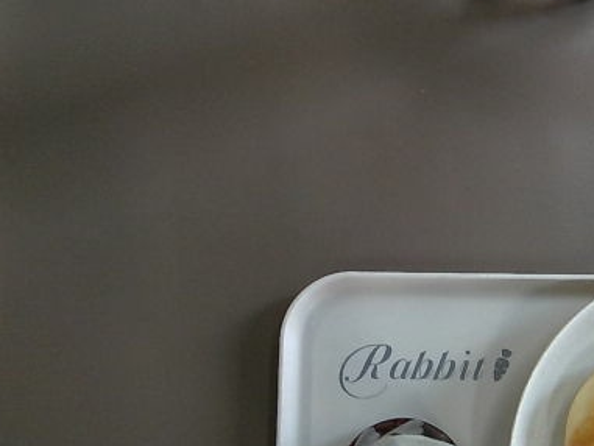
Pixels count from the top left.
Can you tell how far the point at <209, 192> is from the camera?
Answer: It's 39.3 centimetres away.
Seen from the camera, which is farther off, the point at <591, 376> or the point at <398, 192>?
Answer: That would be the point at <398, 192>.
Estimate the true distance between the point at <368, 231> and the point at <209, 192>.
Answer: I get 8.7 centimetres.
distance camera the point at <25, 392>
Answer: About 37.9 centimetres from the camera.
